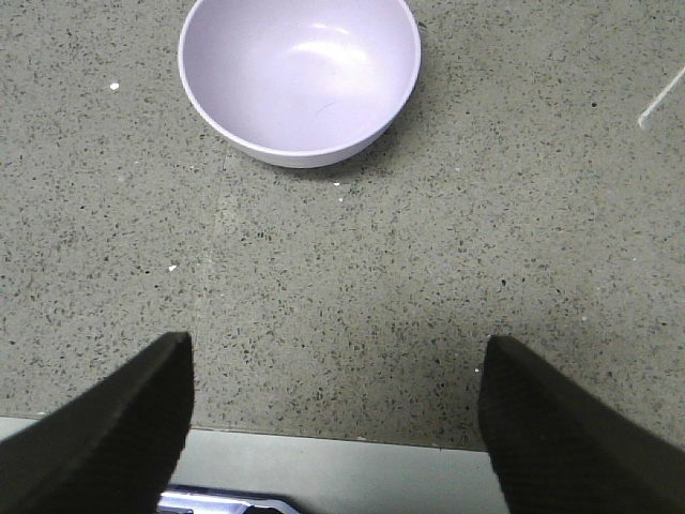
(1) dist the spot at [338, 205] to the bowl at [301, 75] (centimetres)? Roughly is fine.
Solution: 9 centimeters
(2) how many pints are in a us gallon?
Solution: 8 pints
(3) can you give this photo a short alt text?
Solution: pale purple bowl on a speckled countertop
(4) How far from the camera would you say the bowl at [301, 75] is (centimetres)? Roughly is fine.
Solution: 34 centimeters
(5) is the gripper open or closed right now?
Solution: it's open, with a wide gap between the two dark fingers.
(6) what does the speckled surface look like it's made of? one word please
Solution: stone
